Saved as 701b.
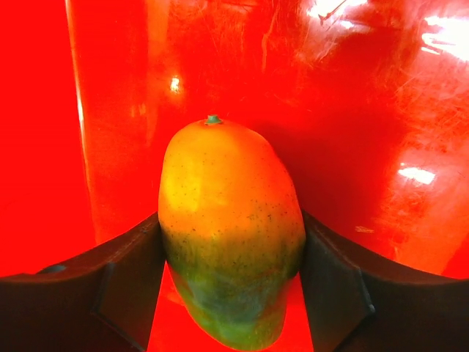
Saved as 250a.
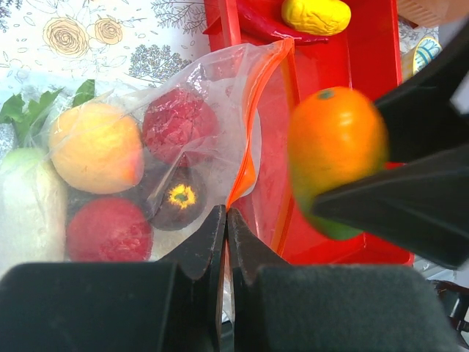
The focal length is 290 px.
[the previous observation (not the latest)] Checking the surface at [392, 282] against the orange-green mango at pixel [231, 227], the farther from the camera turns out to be the orange-green mango at pixel [231, 227].
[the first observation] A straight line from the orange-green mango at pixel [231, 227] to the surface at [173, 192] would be 27 millimeters long.
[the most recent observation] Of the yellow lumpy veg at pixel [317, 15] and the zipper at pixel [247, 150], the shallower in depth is the zipper.
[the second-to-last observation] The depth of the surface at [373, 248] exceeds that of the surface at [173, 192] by 33 millimeters.
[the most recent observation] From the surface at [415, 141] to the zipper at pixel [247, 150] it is 137 millimeters.
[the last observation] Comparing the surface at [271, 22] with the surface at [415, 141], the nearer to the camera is the surface at [415, 141].
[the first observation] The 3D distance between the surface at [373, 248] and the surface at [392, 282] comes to 97 millimeters.
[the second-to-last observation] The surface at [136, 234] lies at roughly 106 millimeters from the camera.
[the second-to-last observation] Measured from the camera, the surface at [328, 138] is 130 millimeters away.
